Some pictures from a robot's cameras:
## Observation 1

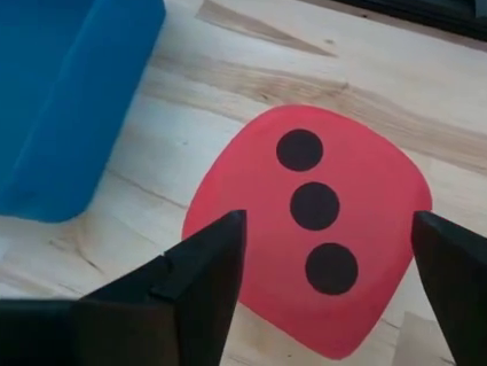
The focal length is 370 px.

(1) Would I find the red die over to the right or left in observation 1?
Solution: Right.
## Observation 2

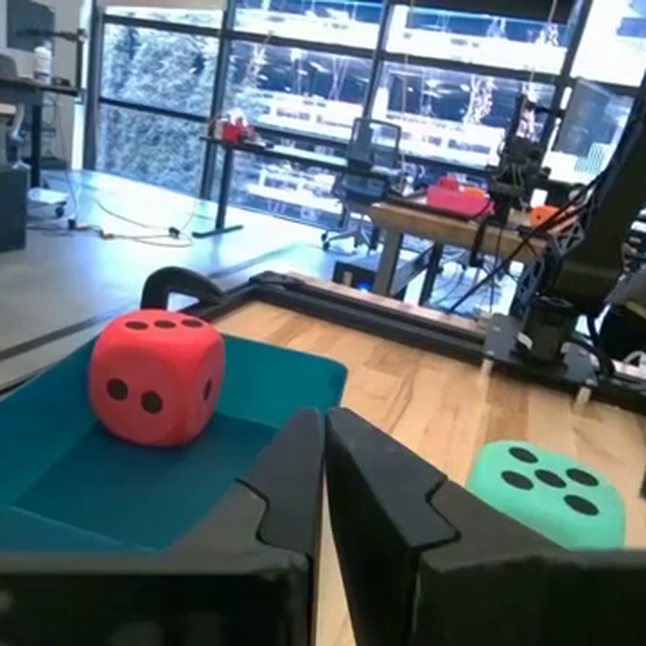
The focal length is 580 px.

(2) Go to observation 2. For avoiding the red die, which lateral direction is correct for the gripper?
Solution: Right.
